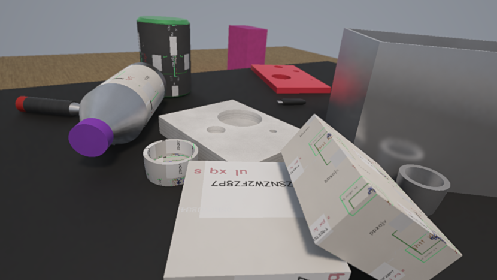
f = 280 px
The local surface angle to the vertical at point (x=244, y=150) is 90°.
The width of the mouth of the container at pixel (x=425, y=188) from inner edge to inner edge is 2.8 centimeters.
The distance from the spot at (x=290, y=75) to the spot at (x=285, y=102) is 16.4 centimeters.
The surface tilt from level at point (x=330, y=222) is 56°.
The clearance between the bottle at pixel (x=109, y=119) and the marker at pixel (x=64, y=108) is 1.3 centimeters.
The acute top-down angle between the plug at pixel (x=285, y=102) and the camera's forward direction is 74°.
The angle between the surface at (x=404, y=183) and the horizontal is 87°.
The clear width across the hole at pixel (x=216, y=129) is 2.0 centimeters.
